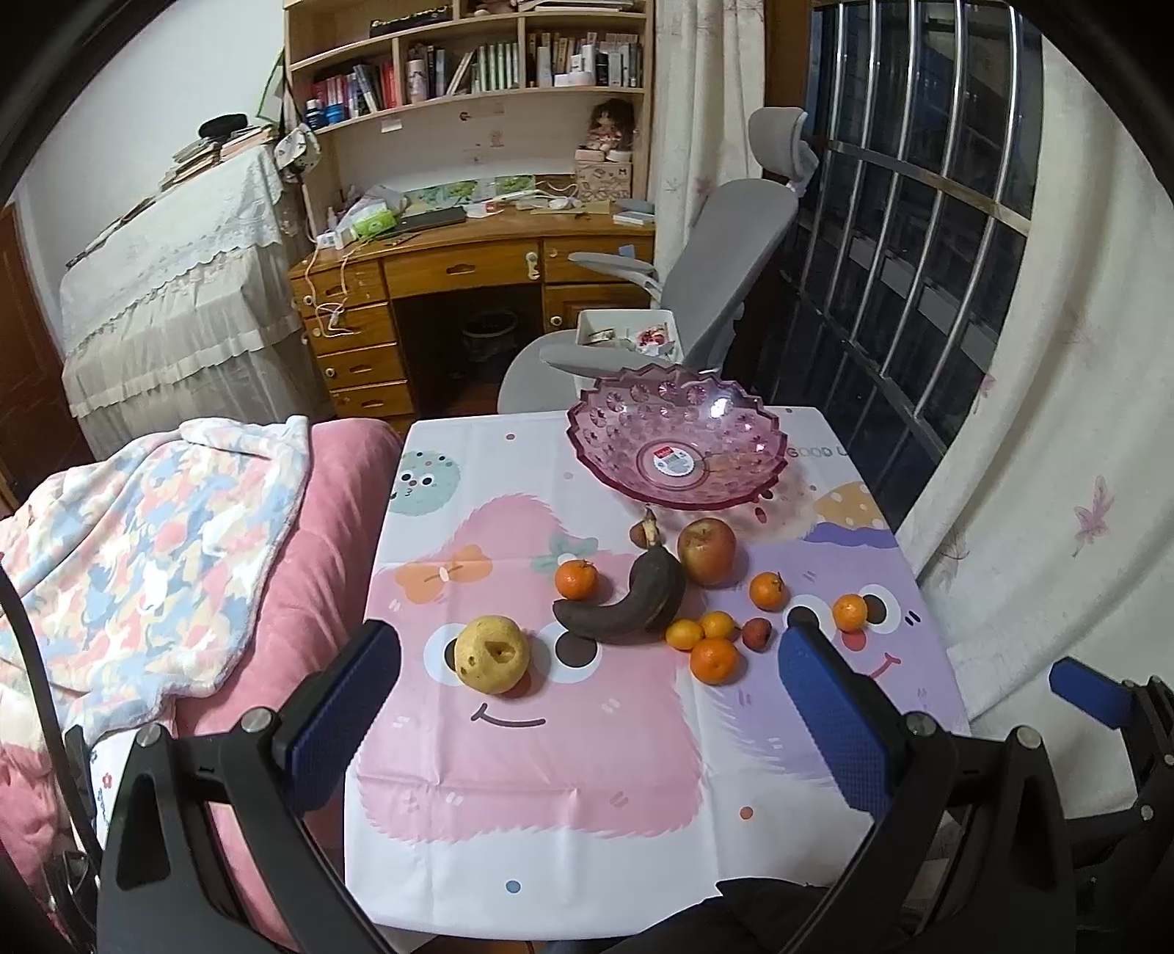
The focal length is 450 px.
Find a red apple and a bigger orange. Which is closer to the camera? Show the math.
Red apple: pixel (706, 544), depth ≈ 44.0 cm
Bigger orange: pixel (715, 660), depth ≈ 38.0 cm
Depths: 38.0 < 44.0
Closer: bigger orange
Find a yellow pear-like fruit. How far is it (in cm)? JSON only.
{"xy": [491, 654], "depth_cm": 37.6}
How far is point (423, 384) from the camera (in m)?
1.573
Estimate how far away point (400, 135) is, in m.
1.186
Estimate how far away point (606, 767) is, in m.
0.346
